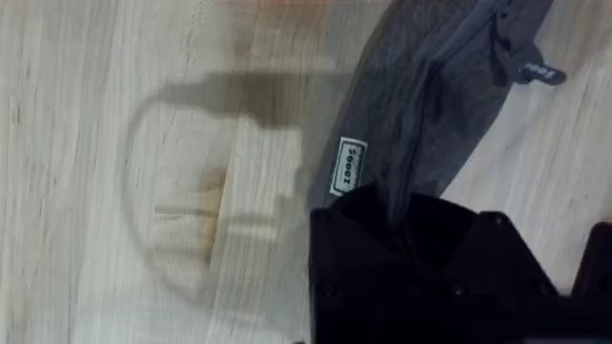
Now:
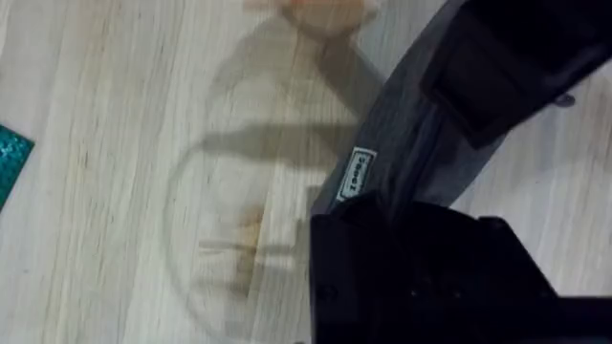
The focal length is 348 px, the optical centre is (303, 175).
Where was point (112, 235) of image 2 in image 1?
[56, 200]
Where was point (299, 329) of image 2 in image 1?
[264, 294]
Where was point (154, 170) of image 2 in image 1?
[101, 128]
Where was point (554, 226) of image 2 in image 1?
[519, 191]
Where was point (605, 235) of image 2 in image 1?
[566, 200]
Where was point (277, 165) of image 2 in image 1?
[241, 124]
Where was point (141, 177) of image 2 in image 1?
[85, 135]
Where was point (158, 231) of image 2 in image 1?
[108, 196]
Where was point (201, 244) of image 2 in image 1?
[157, 209]
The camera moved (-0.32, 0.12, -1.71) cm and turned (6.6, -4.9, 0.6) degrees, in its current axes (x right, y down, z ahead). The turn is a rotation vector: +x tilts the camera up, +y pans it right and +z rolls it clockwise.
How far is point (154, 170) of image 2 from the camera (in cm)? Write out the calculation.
Match in image 1: (101, 128)
Lens distortion: small
With the camera's turn undone = (101, 128) rotated by (-6.6, 4.9, -0.6) degrees = (140, 171)
Shift in x = 140 - 154 = -14 px
Pixels from centre = 140 - 303 = -163 px
Depth = (focal length × move right - pixels from centre × move ahead) / shift = (348 × (-0.32) - (-163) × (-1.71)) / (-14) = (-111.36 - 278.73) / (-14) = -390.09 / (-14) = 27.9 cm
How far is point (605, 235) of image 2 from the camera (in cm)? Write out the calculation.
Match in image 1: (566, 200)
Lens distortion: small
With the camera's turn undone = (566, 200) rotated by (-6.6, 4.9, -0.6) degrees = (621, 241)
Shift in x = 621 - 605 = 16 px
Pixels from centre = 621 - 303 = 318 px
Depth = (focal length × move right - pixels from centre × move ahead) / shift = (348 × (-0.32) - 318 × (-1.71)) / 16 = (-111.36 - (-543.78)) / 16 = 432.42 / 16 = 27.0 cm
